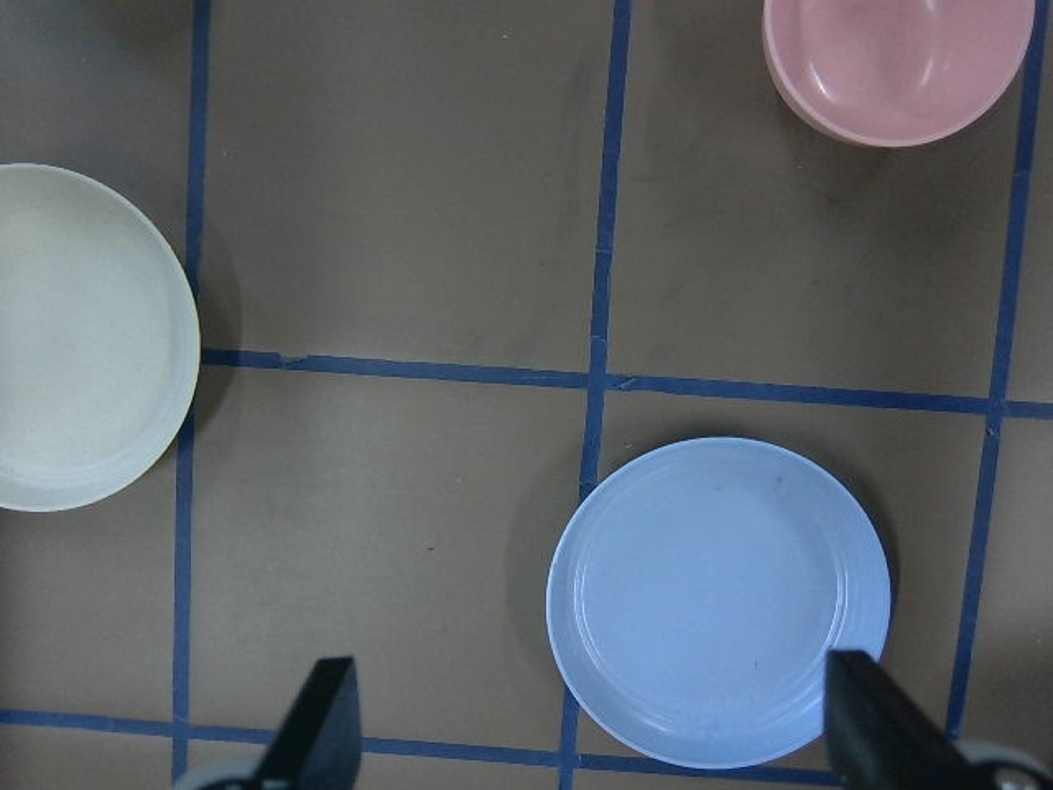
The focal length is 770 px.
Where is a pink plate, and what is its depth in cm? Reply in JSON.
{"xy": [879, 73], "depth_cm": 43.6}
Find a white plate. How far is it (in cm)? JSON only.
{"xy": [718, 563], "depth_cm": 46.8}
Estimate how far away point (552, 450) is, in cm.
46.7
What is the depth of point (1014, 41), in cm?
39.8
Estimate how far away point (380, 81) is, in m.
0.449
